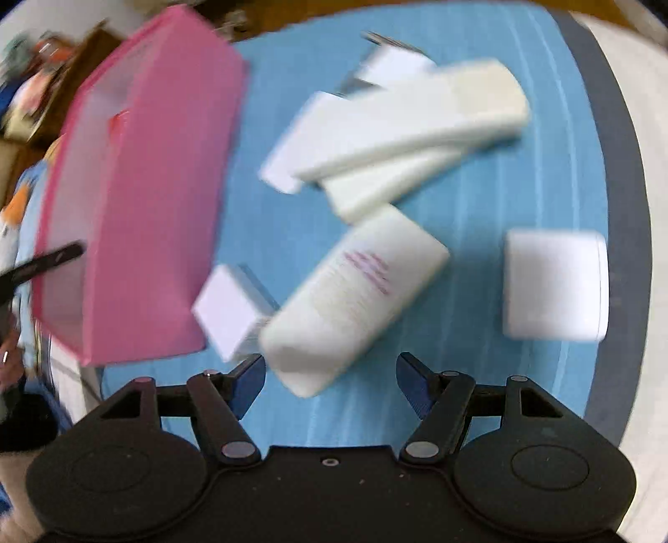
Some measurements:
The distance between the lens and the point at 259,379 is 12 cm.
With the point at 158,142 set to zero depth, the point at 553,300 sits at -6 cm.
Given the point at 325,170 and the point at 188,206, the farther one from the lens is the point at 188,206.
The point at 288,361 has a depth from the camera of 18 cm.
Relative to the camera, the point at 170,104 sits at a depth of 18 cm.
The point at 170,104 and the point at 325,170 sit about 13 cm from each other.
